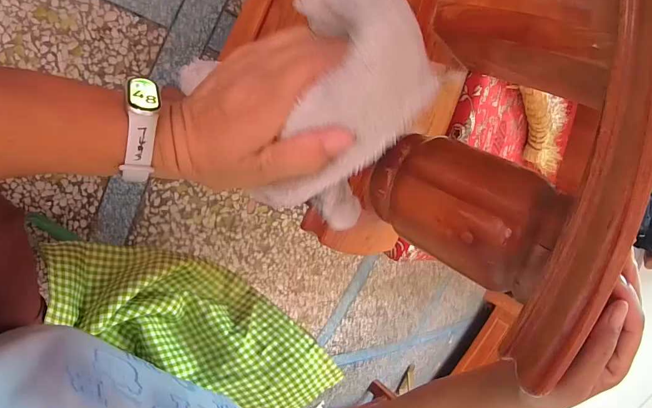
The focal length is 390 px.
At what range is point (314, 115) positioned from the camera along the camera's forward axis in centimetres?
18.9

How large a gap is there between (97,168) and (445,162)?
0.21m

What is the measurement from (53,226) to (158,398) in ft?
1.47

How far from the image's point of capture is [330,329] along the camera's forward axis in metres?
1.21

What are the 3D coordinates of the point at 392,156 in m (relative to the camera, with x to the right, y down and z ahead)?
(0.047, -0.032, 0.266)

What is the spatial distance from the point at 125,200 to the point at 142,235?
0.271 feet

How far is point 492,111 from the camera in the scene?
1.206 feet

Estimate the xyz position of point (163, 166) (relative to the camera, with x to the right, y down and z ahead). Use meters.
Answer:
(-0.096, -0.021, 0.213)

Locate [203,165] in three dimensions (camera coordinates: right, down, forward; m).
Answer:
(-0.071, -0.022, 0.214)

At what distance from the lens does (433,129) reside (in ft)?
1.01

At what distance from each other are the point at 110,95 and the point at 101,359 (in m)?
0.18

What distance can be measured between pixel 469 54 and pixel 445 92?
0.04 metres

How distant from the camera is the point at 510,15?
220mm

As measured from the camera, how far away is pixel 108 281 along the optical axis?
15.54 inches

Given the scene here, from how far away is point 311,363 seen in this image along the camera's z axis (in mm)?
460

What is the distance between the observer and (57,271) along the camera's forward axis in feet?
1.08

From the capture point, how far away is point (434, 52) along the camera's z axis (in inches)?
10.71
